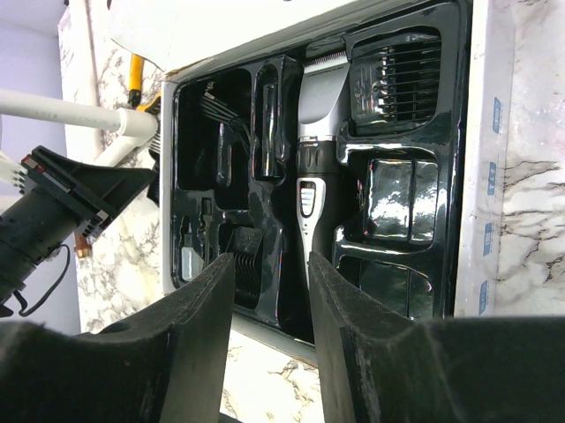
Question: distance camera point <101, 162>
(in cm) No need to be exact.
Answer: 52 cm.

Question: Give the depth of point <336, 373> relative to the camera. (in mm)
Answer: 70 mm.

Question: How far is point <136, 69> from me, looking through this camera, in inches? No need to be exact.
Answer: 19 in.

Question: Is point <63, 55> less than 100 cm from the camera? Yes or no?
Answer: Yes.

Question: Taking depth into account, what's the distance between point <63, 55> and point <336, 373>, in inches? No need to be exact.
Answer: 36 in.

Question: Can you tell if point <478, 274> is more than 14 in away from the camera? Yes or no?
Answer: No.

